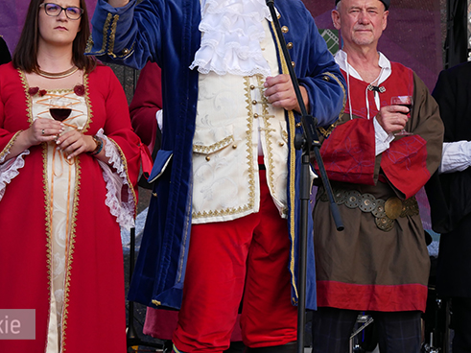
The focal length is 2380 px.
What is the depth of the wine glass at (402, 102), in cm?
810.0
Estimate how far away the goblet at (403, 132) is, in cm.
810.0
